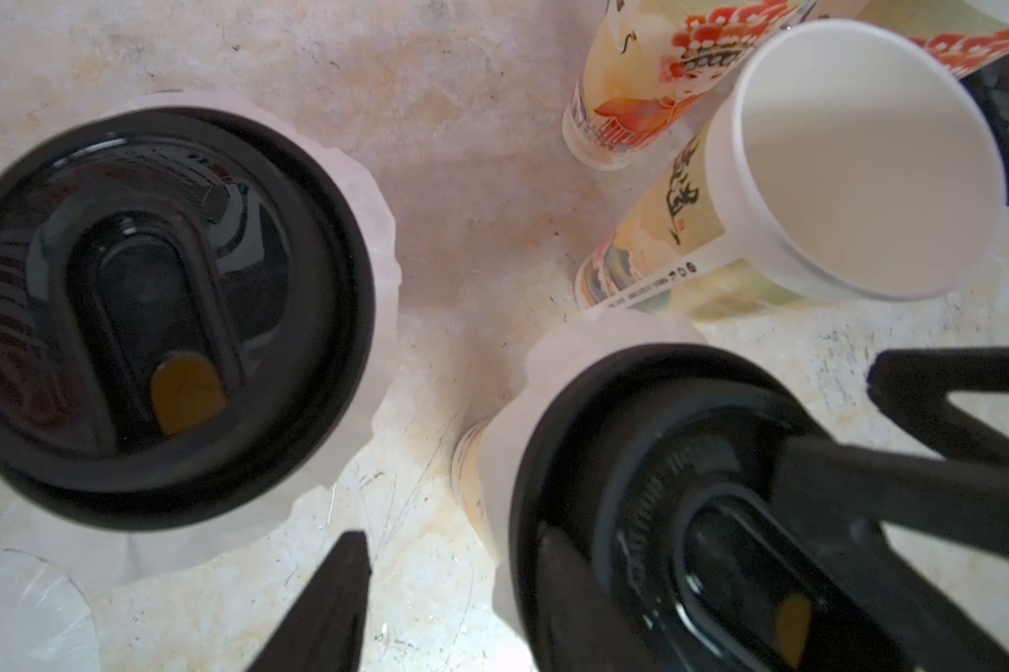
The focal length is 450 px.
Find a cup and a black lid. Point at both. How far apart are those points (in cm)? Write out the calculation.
Cup: at (838, 133), depth ≈ 17.2 cm
Black lid: at (154, 318), depth ≈ 9.0 cm
Offset in the image plane ≈ 21.8 cm
Depth offset = 17.2 - 9.0 = 8.2 cm
Distance = √(offset in the image plane² + depth offset²) = √(21.8² + 8.2²) = 23.3 cm
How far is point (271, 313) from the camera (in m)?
0.089
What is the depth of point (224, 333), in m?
0.088
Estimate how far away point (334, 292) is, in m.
0.097
